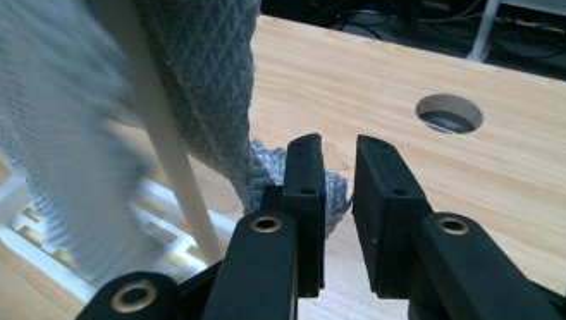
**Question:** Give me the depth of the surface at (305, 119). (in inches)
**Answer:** 11.3 inches

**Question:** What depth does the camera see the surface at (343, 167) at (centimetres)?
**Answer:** 24.8 centimetres

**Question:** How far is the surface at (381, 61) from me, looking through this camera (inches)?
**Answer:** 13.3 inches

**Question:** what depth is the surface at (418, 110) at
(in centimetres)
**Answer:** 29.2 centimetres

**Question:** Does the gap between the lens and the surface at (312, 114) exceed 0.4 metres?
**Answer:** no

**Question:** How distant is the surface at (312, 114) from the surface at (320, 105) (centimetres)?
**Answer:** 1.3 centimetres

